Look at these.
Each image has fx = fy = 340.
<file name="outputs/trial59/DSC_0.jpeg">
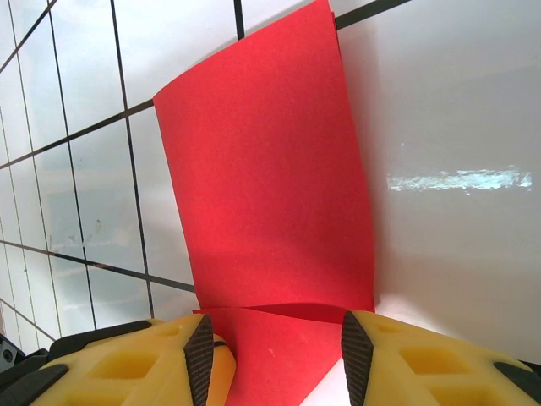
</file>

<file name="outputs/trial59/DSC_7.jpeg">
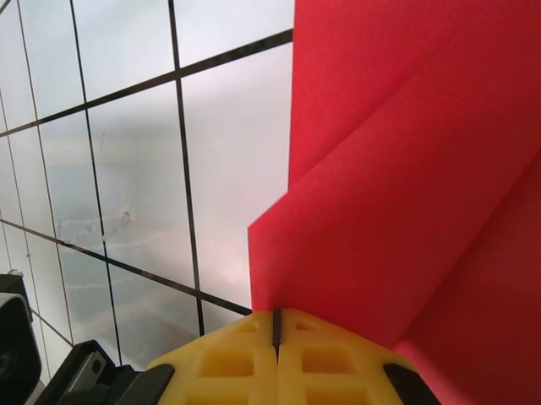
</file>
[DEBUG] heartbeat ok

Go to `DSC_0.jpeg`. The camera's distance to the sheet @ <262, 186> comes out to 12.8 centimetres.
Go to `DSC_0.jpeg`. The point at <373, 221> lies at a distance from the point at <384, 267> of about 1.4 centimetres.
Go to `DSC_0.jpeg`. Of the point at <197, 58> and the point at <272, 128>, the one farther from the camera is the point at <197, 58>.
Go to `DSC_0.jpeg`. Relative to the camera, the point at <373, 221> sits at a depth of 10.5 centimetres.
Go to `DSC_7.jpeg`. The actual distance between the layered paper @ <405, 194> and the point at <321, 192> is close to 1.9 centimetres.
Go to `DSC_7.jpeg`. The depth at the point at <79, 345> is 16.5 centimetres.
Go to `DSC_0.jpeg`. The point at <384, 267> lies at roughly 10.5 centimetres from the camera.
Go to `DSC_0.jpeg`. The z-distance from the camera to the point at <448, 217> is 9.1 centimetres.
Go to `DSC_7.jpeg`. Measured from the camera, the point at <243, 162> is 12.5 centimetres away.
